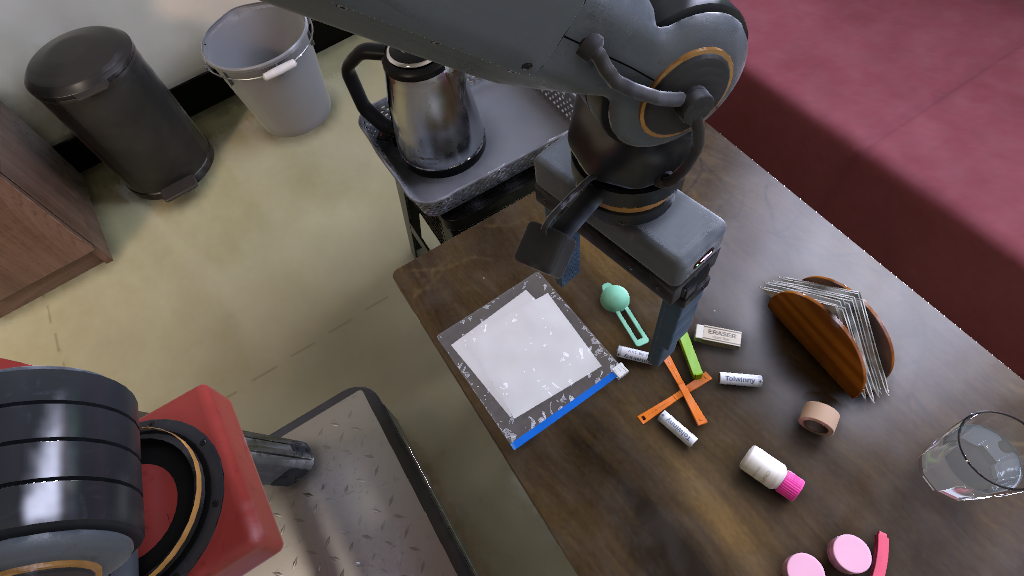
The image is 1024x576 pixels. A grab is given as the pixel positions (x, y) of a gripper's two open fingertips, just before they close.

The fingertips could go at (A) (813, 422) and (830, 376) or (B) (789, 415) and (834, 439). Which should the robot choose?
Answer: B

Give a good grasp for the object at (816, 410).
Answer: [[812, 444], [827, 402]]

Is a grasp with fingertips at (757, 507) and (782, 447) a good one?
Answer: Yes

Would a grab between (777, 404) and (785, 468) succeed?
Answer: No

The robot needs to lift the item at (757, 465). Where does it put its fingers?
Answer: [[756, 494], [779, 457]]

